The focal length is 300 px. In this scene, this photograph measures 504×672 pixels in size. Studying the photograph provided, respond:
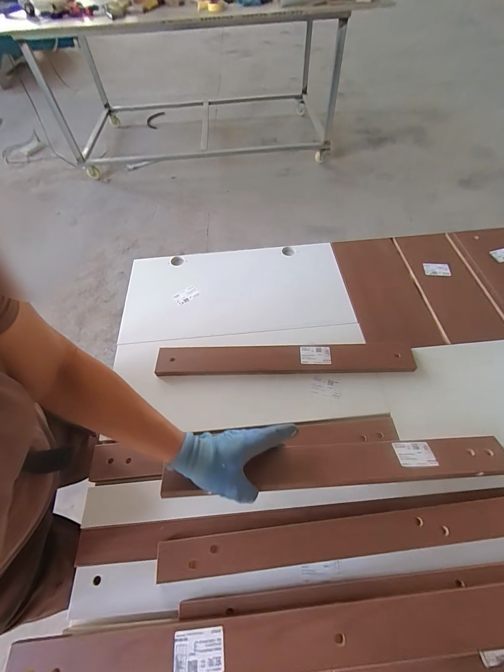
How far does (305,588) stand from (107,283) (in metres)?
1.89

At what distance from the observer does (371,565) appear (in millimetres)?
431

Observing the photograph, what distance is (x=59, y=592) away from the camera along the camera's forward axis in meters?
0.52

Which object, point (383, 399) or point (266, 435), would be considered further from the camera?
point (383, 399)

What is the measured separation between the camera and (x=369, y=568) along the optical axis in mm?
429

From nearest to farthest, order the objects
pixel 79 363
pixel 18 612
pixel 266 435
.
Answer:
1. pixel 79 363
2. pixel 266 435
3. pixel 18 612

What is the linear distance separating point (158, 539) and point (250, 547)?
0.468 ft

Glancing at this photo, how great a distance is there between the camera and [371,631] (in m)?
0.37

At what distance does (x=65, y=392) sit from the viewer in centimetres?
36.5

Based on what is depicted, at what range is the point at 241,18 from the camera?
1.95 meters

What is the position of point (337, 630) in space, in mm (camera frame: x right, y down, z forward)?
(106, 367, 377)

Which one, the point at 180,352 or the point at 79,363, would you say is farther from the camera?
the point at 180,352

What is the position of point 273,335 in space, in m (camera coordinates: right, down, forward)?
(0.046, 0.000, 0.661)

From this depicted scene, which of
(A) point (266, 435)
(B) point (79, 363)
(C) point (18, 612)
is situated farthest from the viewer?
(C) point (18, 612)

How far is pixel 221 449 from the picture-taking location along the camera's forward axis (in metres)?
0.39

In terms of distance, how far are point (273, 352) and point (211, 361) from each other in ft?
0.42

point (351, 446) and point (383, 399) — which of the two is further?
point (383, 399)

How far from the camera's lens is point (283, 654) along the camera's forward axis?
0.36 meters

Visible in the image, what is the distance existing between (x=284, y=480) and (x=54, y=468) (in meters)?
0.33

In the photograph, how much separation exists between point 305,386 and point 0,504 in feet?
1.56

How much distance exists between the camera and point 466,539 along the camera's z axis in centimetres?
44.5

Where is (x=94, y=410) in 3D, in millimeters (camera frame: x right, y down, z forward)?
(-196, 93, 378)

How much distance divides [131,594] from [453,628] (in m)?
0.42
